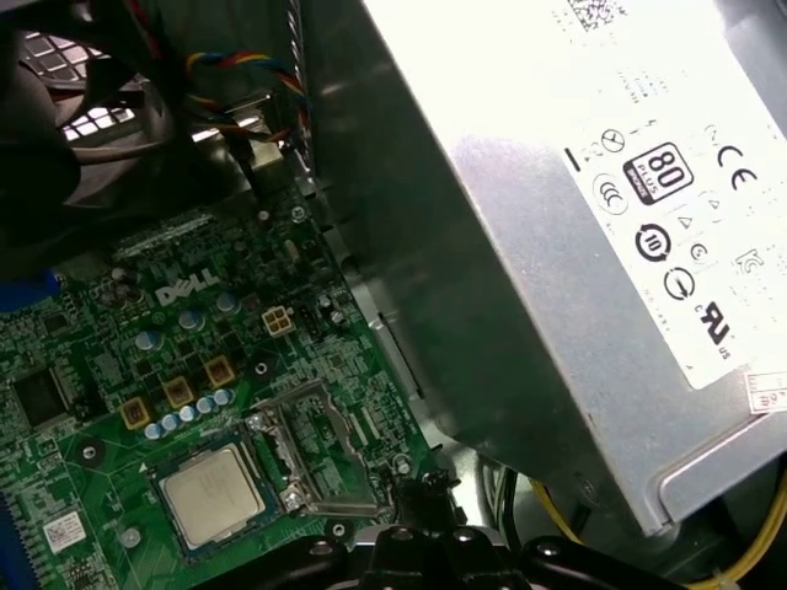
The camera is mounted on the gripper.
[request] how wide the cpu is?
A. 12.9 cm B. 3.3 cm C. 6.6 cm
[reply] B. 3.3 cm
